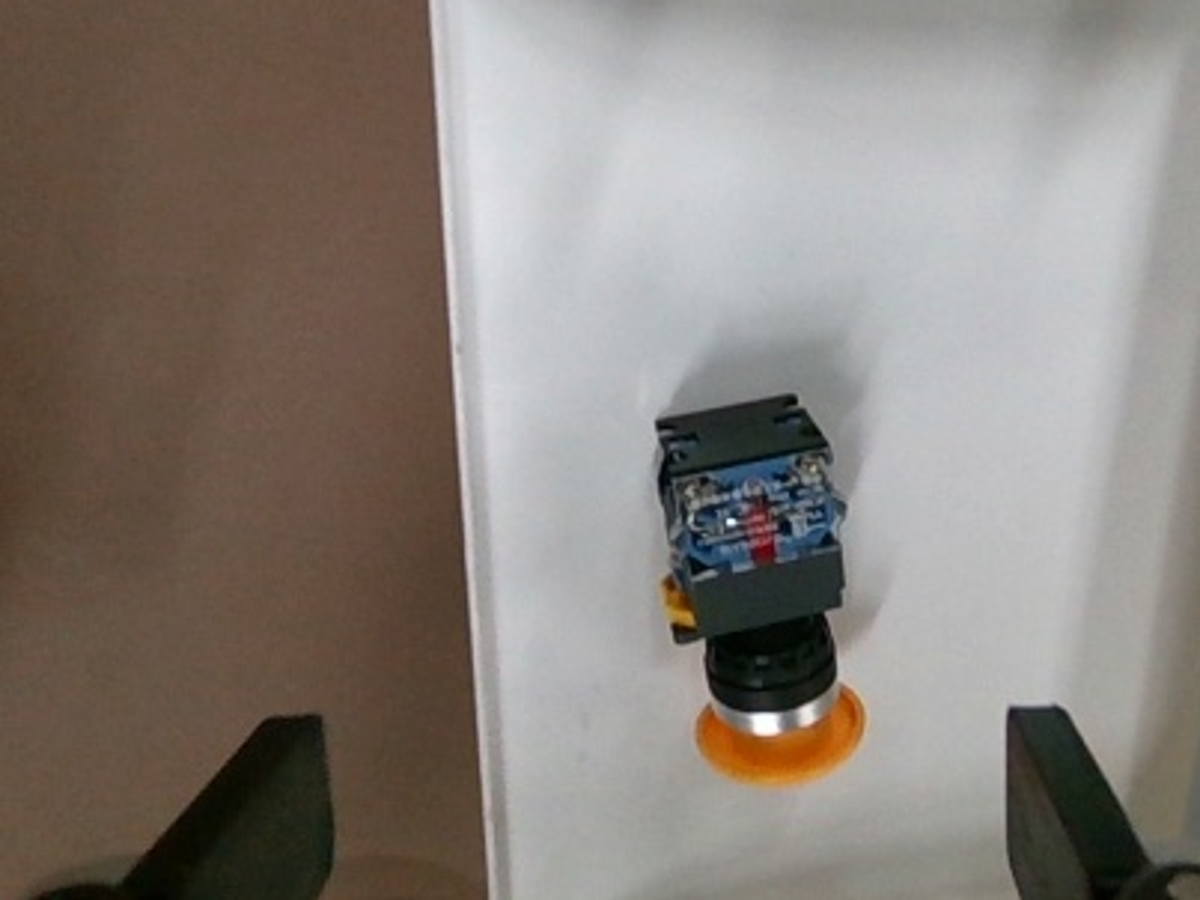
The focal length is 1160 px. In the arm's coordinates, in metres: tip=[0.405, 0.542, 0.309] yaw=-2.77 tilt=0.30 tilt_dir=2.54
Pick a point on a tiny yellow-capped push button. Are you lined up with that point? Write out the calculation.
Tiny yellow-capped push button: pixel (751, 591)
Where the gripper would land: (618, 449)
Error right in the picture ≈ 0.021 m
Error up in the picture ≈ -0.009 m
Picture right, in the arm's axes = (cos(yaw), sin(yaw)) = (cos(-2.77), sin(-2.77)) = (-0.932, -0.363)
Picture up, in the arm's axes = (-sin(yaw), cos(yaw)) = (0.363, -0.932)
Move = error right × picture right + error up × picture up = 0.021 × (-0.932, -0.363) + (-0.009) × (0.363, -0.932) = (-0.023, 0.001) m
Target = tip + move = (0.405, 0.542) + (-0.023, 0.001) = (0.382, 0.543) m
Distance to move = √((-0.023)² + 0.001²) = 0.023 m
Lined up (within 0.02 m)? 0.023 ≥ 0.02, so no
